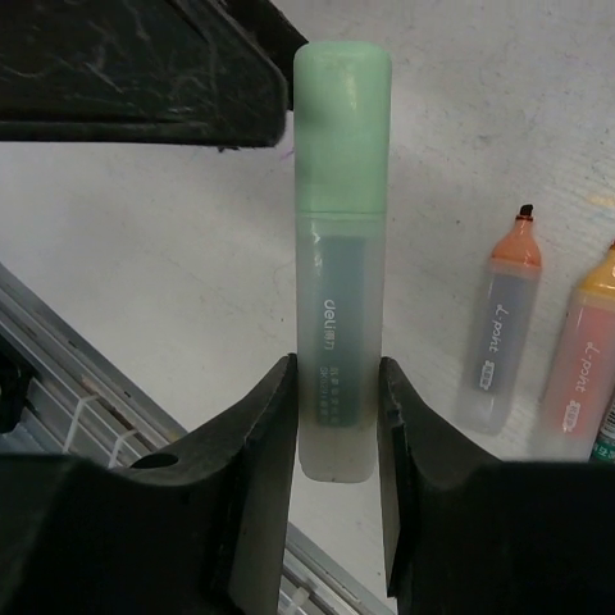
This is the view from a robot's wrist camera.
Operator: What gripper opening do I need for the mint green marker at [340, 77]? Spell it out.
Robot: two centimetres
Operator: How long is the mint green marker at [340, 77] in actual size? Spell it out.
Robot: twelve centimetres
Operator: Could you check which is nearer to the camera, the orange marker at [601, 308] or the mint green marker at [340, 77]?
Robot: the mint green marker
